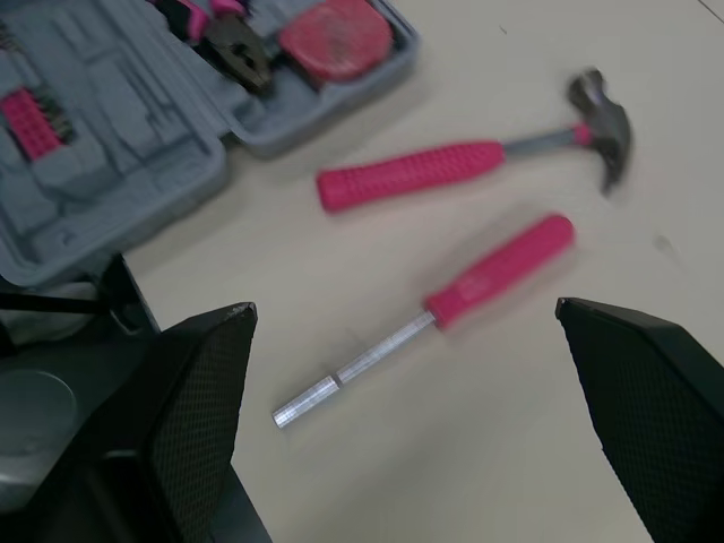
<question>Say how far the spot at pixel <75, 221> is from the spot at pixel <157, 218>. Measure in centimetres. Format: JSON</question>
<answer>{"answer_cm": 4.7}</answer>
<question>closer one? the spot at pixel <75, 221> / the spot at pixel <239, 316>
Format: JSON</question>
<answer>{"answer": "spot at pixel <239, 316>"}</answer>
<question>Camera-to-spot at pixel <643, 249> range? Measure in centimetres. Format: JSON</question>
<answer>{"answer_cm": 24.3}</answer>
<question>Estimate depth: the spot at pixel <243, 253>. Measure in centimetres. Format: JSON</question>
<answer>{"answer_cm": 23.9}</answer>
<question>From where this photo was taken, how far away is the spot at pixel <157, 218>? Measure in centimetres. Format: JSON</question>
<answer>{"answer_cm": 23.2}</answer>
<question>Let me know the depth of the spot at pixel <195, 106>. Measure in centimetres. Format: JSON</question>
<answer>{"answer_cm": 24.8}</answer>
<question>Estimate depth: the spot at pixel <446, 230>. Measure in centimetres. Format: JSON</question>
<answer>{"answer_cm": 24.5}</answer>
